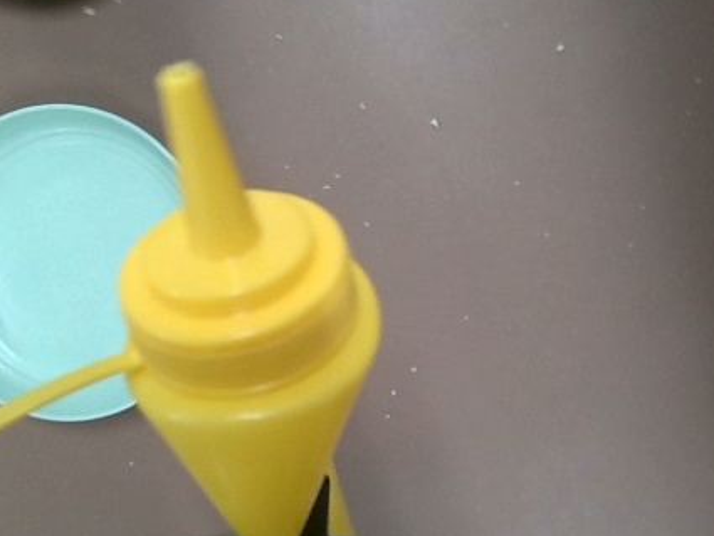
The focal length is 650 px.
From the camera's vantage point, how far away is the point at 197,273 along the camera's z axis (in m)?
0.115

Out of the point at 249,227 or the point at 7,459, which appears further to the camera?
the point at 7,459

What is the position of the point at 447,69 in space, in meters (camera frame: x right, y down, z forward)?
(0.056, -0.123, 0.406)

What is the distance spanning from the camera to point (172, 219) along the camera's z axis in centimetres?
12.5

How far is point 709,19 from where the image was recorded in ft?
1.299

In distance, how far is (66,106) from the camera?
1.299ft

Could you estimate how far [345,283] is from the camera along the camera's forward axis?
0.122 m

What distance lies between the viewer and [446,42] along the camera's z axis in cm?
40.6

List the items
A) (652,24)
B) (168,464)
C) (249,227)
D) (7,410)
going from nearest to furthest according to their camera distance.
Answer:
(249,227) < (7,410) < (652,24) < (168,464)

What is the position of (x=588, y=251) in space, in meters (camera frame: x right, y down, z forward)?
(0.143, -0.010, 0.406)

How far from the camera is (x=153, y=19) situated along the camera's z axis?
1.366ft

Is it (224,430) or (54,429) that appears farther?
(54,429)

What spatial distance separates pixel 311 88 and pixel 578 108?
16.6 centimetres

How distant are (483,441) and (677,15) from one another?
0.942 ft

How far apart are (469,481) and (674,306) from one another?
168 mm

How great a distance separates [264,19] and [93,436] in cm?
29.7

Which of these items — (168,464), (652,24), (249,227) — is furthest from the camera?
(168,464)

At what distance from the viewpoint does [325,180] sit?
1.359 feet

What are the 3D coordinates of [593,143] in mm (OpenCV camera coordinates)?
(145, -76, 403)

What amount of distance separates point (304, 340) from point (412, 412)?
31.5cm

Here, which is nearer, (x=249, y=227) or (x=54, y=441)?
(x=249, y=227)

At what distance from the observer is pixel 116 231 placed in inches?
16.48

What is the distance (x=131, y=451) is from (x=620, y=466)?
31.9 centimetres
